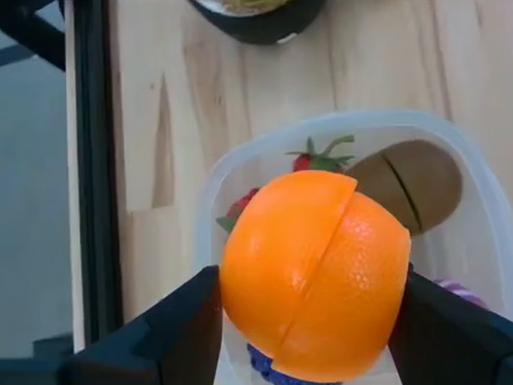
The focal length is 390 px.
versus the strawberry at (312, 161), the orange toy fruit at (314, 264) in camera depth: closer
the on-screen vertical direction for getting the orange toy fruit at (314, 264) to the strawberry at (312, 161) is up
